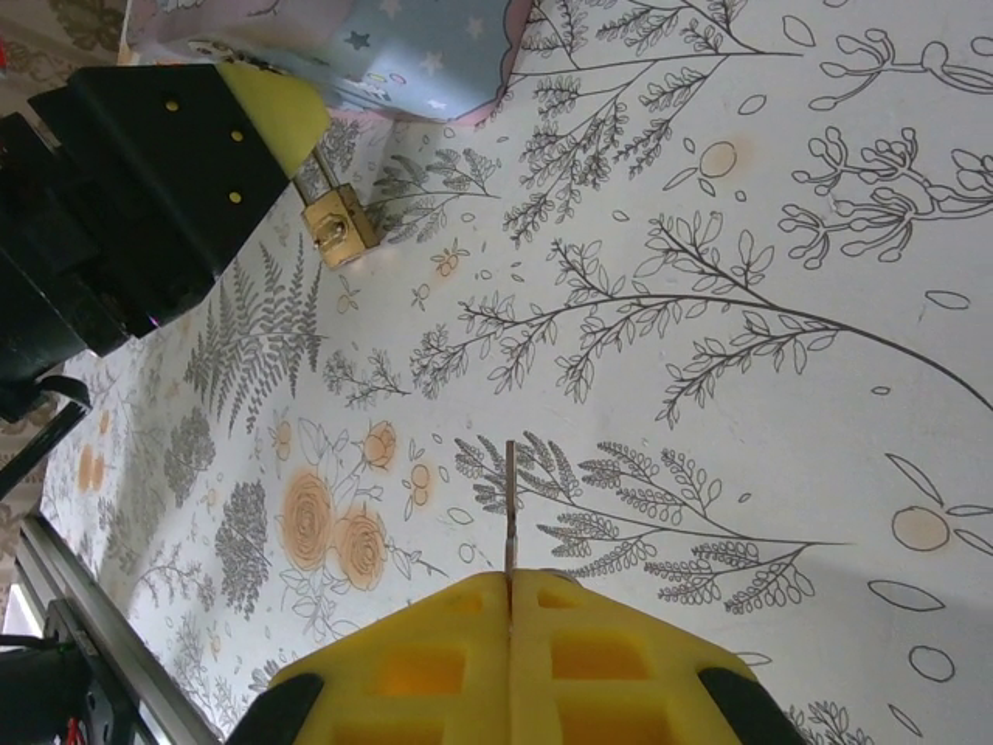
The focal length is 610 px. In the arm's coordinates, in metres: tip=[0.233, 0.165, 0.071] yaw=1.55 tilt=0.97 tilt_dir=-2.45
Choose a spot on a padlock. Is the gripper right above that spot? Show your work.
Padlock: pixel (337, 227)
Going straight down, the gripper lands at: (691, 573)
Offset right in the image ≈ -0.121 m
Offset up in the image ≈ 0.121 m
Image right, in the arm's axes = (cos(yaw), sin(yaw)) = (cos(1.55), sin(1.55)) = (0.021, 1.000)
Image up, in the arm's axes = (-sin(yaw), cos(yaw)) = (-1.000, 0.021)
Move = offset right × image right + offset up × image up = -0.121 × (0.021, 1.000) + 0.121 × (-1.000, 0.021) = (-0.124, -0.118) m
Goal = tip + move = (0.233, 0.165) + (-0.124, -0.118) = (0.109, 0.047) m
Length of the move = √((-0.124)² + (-0.118)²) = 0.171 m
Lined up (within 0.02 m)? 0.171 ≥ 0.02, so no
